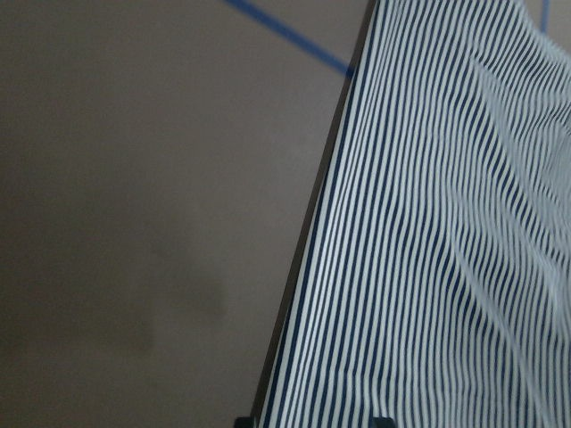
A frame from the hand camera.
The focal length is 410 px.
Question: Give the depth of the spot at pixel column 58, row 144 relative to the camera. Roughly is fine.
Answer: 21 centimeters

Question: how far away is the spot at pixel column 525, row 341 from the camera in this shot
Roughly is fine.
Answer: 35 centimeters

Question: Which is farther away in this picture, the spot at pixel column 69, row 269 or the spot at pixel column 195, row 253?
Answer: the spot at pixel column 195, row 253

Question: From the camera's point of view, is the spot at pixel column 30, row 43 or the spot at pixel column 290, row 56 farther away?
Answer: the spot at pixel column 290, row 56

